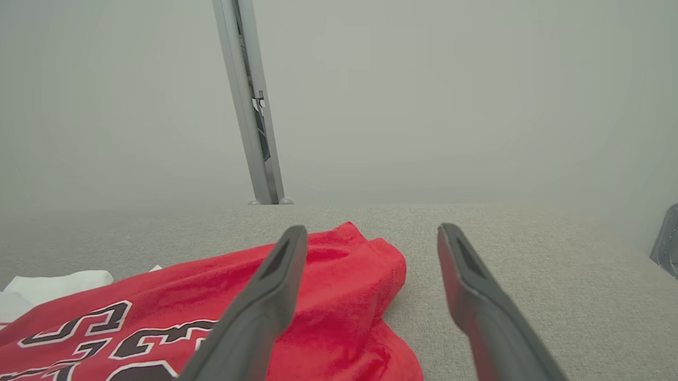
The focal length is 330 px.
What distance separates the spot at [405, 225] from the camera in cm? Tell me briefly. Looks like 42cm.
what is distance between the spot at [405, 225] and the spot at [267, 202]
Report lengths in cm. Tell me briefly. Around 52cm.
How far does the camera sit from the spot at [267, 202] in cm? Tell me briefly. That's 86cm.
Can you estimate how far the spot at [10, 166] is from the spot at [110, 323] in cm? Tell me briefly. About 97cm apart.
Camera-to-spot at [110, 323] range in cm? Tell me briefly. 24cm, roughly.
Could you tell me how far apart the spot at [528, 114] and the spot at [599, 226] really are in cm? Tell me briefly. Roughly 34cm.
